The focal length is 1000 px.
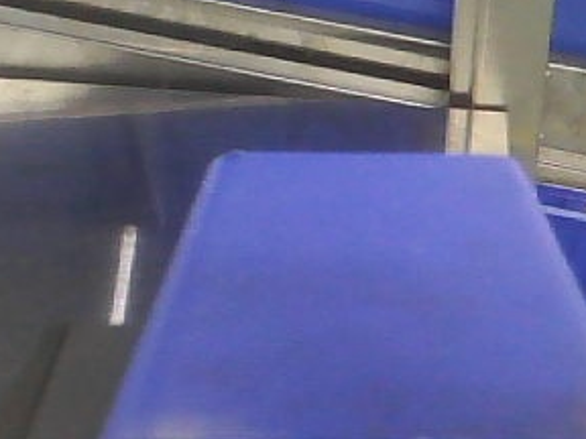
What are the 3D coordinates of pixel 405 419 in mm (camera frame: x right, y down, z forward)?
(8, 15, 75)

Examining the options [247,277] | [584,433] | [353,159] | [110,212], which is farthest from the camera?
[110,212]

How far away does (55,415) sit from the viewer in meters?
0.10

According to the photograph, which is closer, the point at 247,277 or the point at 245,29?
the point at 247,277

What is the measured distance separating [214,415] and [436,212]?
0.129 ft

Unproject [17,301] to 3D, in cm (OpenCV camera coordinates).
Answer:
(-13.2, 3.9, 50.3)

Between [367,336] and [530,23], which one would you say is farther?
[530,23]

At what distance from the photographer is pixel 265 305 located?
3.58 inches

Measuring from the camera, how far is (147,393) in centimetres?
7.9

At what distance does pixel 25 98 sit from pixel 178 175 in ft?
0.50

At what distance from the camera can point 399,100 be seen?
687 millimetres

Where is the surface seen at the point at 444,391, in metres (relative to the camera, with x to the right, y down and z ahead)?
(0.012, 0.013, 0.078)

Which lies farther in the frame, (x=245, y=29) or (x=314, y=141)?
(x=245, y=29)

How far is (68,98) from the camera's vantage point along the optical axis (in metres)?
0.69

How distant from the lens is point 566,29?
0.69m

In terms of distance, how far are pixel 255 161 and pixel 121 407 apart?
4.8cm

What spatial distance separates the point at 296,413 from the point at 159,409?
0.40 inches

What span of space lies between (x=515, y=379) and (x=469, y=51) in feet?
1.93

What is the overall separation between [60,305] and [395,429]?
442mm

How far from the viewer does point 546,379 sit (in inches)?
3.10

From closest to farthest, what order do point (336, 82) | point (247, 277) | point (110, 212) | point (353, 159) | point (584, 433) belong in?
point (584, 433) → point (247, 277) → point (353, 159) → point (110, 212) → point (336, 82)

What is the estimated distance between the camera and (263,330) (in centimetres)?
8.7

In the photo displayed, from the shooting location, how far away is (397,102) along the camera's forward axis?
0.69 metres
